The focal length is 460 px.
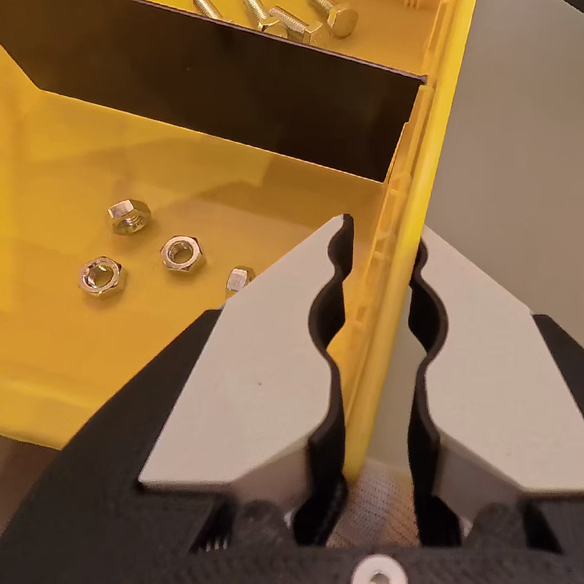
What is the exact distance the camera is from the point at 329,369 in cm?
8.2

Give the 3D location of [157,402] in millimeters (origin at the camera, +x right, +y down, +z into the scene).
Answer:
(-20, 18, 81)

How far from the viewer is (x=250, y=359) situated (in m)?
0.087

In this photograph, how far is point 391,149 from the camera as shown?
7.77 inches

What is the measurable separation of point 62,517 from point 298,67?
0.523 ft

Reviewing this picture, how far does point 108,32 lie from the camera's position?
0.638 feet

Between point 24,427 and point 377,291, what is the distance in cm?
10.7

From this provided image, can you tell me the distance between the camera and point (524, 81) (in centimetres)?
25.0

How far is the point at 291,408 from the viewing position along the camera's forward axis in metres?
0.076

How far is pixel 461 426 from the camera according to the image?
0.226 ft

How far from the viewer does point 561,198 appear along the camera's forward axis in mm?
225

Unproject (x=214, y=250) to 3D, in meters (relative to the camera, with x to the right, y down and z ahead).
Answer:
(-0.033, -0.020, 0.224)

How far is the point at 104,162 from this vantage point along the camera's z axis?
0.242m

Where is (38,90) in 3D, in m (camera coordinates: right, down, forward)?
(-0.121, -0.101, 0.254)
